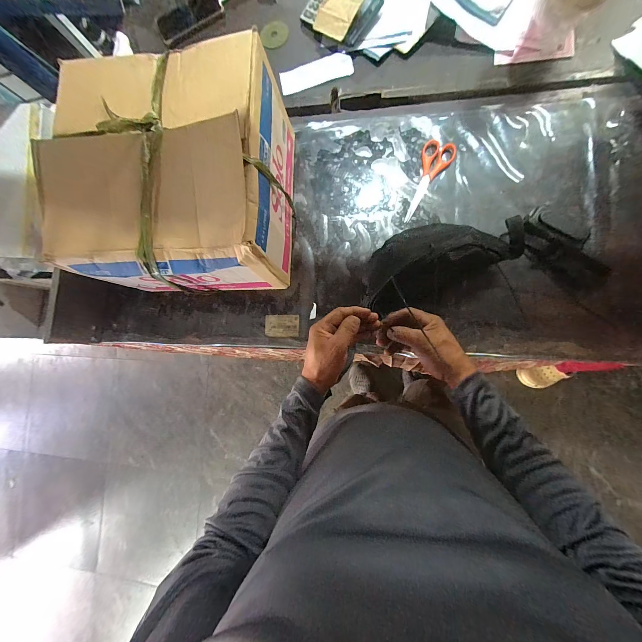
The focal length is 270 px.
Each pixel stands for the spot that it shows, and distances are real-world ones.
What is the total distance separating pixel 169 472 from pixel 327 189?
67.53 inches

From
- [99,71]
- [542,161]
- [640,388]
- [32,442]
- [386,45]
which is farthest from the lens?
[32,442]

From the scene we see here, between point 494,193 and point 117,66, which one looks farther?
point 494,193

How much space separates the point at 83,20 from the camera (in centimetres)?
70.6

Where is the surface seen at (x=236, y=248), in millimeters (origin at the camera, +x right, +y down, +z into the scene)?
(-127, -109, 408)

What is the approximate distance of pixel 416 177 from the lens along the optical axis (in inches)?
22.66

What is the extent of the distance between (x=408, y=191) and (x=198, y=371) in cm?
141.1

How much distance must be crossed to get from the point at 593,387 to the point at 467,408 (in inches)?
49.26

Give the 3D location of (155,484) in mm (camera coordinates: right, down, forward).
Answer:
(-938, 928, 1539)

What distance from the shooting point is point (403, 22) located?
592mm

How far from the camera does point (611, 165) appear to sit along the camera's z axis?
524 mm

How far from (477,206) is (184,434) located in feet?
5.574

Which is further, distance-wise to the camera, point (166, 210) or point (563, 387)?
point (563, 387)

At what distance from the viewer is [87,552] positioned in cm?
170.2

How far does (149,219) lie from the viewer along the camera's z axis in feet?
1.425

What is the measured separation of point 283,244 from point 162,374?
4.639 feet

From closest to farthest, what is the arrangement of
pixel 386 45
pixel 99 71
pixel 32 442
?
pixel 99 71 → pixel 386 45 → pixel 32 442

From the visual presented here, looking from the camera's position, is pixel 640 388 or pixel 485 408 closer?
pixel 485 408

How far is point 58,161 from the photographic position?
1.387 feet

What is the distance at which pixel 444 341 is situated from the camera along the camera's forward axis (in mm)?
410

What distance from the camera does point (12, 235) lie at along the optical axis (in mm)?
540

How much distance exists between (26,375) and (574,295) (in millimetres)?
2826

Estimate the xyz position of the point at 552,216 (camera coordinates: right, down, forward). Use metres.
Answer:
(0.440, -0.199, 0.516)
